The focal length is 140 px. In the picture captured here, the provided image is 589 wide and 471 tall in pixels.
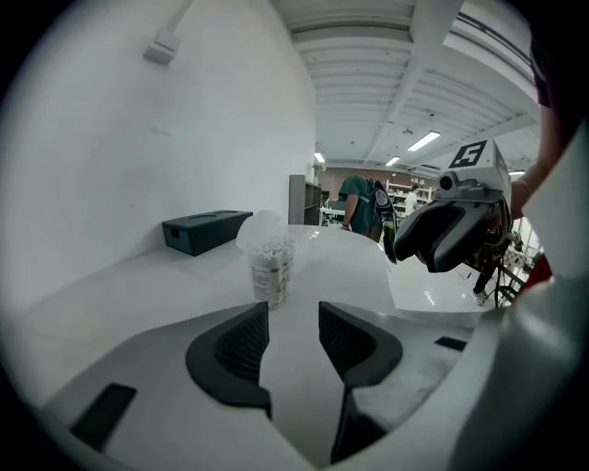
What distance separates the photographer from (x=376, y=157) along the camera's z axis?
3.496 metres

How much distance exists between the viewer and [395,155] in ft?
10.600

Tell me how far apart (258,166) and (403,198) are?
4553mm

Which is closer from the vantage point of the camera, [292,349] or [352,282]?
[292,349]

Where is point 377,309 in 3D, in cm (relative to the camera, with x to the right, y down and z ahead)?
(11.2, 10.0, 15.6)

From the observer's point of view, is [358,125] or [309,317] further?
[358,125]

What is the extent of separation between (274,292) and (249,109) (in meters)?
0.777

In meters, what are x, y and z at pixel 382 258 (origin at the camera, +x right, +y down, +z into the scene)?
(0.213, 0.059, 0.298)

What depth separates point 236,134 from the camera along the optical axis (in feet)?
1.603

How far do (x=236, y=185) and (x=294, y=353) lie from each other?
0.605 m

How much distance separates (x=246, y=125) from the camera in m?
0.522

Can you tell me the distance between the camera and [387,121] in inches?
76.62

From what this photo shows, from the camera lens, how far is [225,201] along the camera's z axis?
515 mm

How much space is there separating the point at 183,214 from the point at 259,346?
0.437 metres

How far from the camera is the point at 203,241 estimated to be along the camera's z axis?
29.5cm

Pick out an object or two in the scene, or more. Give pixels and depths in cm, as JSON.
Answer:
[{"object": "container", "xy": [271, 266], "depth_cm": 14.5}]

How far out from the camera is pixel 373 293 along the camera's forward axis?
18.7cm

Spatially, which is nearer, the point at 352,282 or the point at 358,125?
the point at 352,282
